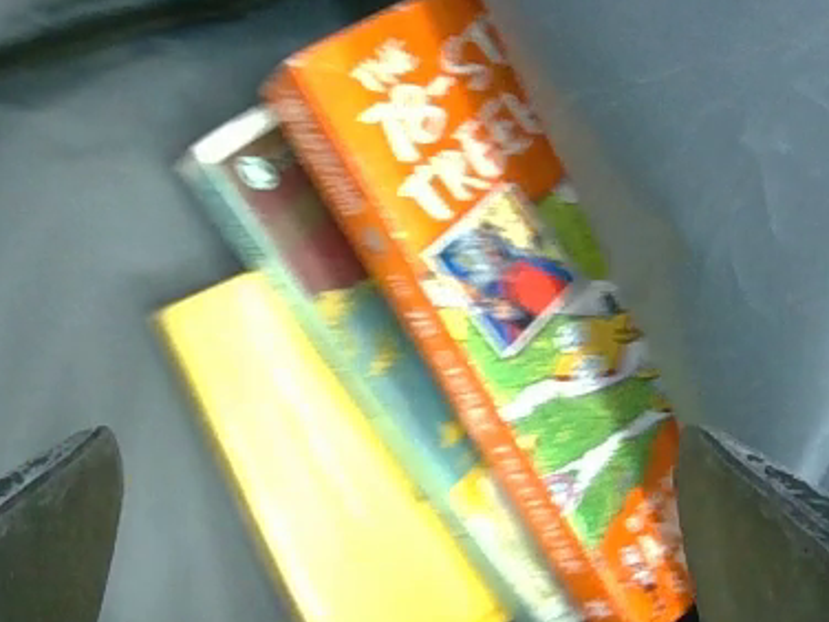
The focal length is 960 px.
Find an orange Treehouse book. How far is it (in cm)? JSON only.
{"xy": [400, 102], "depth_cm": 27.4}
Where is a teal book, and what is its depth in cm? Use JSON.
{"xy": [243, 173], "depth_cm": 29.0}
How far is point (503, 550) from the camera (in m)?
0.305
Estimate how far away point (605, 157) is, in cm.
23.9
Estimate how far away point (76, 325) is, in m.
0.284
